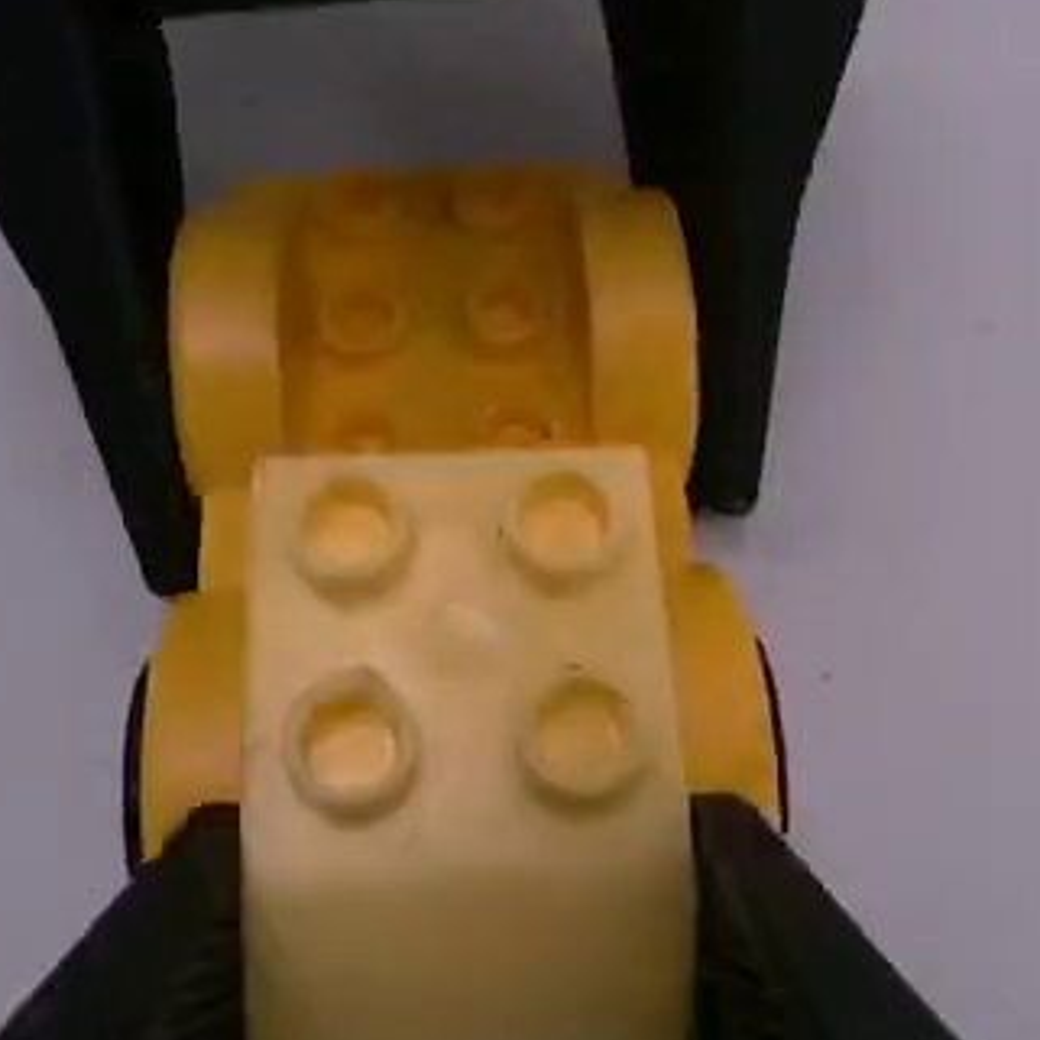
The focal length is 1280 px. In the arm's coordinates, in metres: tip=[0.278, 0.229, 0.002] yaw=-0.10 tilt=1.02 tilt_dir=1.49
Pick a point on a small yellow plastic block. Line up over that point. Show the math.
Small yellow plastic block: pixel (468, 902)
Spot straight below the gripper: (486, 872)
Offset right in the image: about -0.001 m
Offset up in the image: about -0.004 m
Image right, in the arm's axes = (cos(yaw), sin(yaw)) = (cos(-0.10), sin(-0.10)) = (0.995, -0.100)
Image up, in the arm's axes = (-sin(yaw), cos(yaw)) = (0.100, 0.995)
Move = offset right * image right + offset up * image up = -0.001 * (0.995, -0.100) + (-0.004) * (0.100, 0.995) = (-0.001, -0.004) m
Goal = tip + move = (0.278, 0.229) + (-0.001, -0.004) = (0.277, 0.225) m
Distance to move = sqrt((-0.001)^2 + (-0.004)^2) = 0.004 m
Lined up before moving (within 0.02 m)? 0.004 < 0.02, so yes
